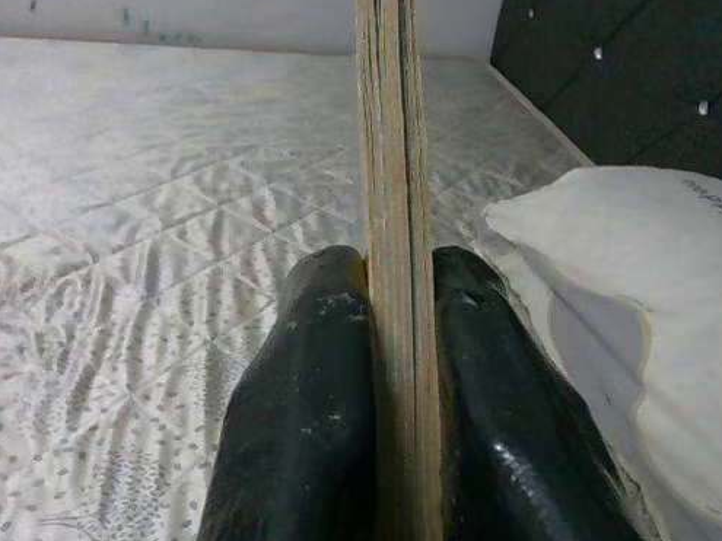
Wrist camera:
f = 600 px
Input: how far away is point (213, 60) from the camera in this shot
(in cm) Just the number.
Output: 121.4
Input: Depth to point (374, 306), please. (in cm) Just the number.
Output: 7.4
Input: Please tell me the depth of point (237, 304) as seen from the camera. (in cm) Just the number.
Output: 63.9
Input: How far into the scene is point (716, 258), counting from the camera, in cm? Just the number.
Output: 52.6
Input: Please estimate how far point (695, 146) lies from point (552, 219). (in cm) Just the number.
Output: 31.4
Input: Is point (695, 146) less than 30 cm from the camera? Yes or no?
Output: no
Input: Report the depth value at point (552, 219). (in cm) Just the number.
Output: 64.9
